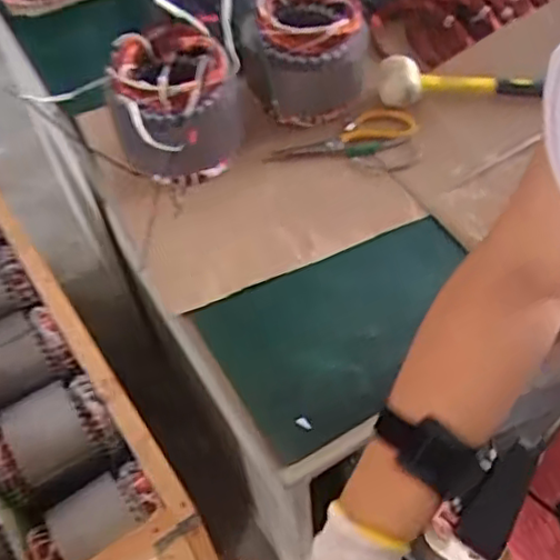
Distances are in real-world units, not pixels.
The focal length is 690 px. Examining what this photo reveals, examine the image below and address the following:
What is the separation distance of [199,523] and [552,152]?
0.708 metres

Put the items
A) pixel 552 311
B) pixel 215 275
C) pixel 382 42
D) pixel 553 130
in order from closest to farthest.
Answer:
pixel 553 130
pixel 552 311
pixel 215 275
pixel 382 42

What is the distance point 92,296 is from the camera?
1.687m

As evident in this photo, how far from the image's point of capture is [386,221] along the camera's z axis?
0.809 metres

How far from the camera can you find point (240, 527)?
4.412ft

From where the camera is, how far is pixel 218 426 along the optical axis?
5.024ft

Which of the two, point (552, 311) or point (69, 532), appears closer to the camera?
point (552, 311)

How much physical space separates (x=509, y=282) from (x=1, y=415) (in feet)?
2.987

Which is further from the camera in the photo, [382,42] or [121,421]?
[382,42]

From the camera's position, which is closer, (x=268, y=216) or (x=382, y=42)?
(x=268, y=216)

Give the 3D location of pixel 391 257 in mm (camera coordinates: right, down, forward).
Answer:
(125, -26, 769)

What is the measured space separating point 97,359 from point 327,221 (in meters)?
0.387

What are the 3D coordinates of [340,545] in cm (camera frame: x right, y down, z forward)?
(3.5, 15.3, 40.6)

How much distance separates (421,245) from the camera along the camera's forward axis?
0.776 m

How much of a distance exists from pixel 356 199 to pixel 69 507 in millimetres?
614

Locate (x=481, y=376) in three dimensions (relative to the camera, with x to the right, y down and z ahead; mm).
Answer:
(123, 58, 420)

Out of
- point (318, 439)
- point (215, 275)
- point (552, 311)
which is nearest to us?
point (552, 311)

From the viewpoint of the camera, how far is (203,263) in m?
0.747

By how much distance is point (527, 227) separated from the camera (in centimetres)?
41.0

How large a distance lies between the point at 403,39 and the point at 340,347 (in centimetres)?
60.8

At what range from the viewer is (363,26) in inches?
33.55

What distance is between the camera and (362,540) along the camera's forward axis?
1.323ft

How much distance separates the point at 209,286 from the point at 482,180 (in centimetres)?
36.2
